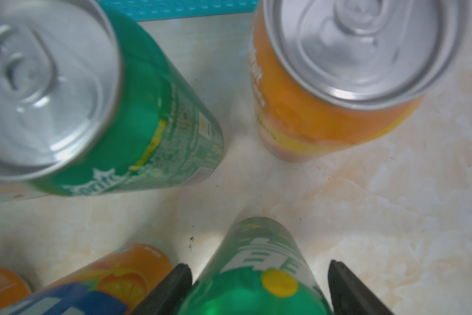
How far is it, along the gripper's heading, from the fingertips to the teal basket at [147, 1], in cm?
11.3

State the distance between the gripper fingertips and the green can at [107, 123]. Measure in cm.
8.6

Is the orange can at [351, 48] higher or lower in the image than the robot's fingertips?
higher

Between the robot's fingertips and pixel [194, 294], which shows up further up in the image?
the robot's fingertips

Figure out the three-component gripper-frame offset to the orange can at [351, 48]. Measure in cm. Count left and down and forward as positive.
[-2.2, -9.0, -0.9]

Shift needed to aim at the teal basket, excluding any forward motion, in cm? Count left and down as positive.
[8.8, -12.6]

